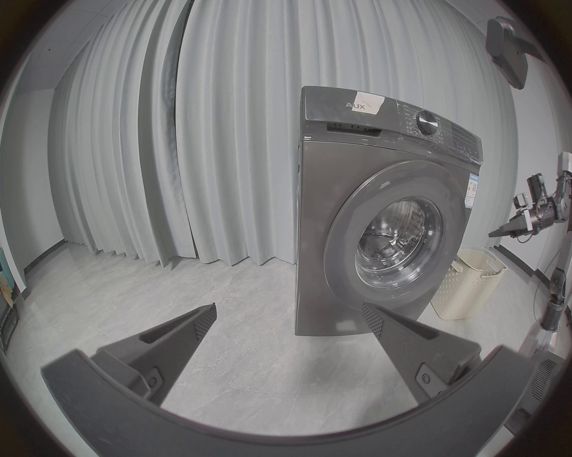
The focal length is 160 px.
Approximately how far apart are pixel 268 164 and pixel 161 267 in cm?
110.6

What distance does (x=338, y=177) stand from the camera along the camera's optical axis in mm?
319

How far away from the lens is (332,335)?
56.4cm

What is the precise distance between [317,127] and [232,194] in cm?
74.0

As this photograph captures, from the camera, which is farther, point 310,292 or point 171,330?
point 310,292

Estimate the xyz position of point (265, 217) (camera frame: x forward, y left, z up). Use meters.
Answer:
(0.965, 0.120, 0.063)

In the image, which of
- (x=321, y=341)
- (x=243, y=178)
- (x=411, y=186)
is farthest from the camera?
(x=243, y=178)

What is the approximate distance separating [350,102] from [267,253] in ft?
3.180

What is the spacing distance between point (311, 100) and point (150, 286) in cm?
129.3

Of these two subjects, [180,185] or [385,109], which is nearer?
[385,109]

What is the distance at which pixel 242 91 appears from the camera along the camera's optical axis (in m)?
0.638

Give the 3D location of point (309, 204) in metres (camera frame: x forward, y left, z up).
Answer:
(0.350, -0.057, 0.054)

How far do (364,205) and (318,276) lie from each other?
0.233m

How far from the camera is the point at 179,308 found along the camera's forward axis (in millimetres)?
692

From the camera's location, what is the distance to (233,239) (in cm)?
100.3

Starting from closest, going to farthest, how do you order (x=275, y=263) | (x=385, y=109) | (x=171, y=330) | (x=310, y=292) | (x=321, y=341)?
(x=171, y=330), (x=385, y=109), (x=310, y=292), (x=321, y=341), (x=275, y=263)

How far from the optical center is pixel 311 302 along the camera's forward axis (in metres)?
0.477

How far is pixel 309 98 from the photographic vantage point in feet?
0.836

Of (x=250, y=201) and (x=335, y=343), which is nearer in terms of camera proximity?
(x=335, y=343)

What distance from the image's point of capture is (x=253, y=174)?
32.21 inches

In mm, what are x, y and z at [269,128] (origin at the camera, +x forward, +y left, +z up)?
(761, 80, 545)

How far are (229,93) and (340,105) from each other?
2.546 ft

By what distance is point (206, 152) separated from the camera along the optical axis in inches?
30.57
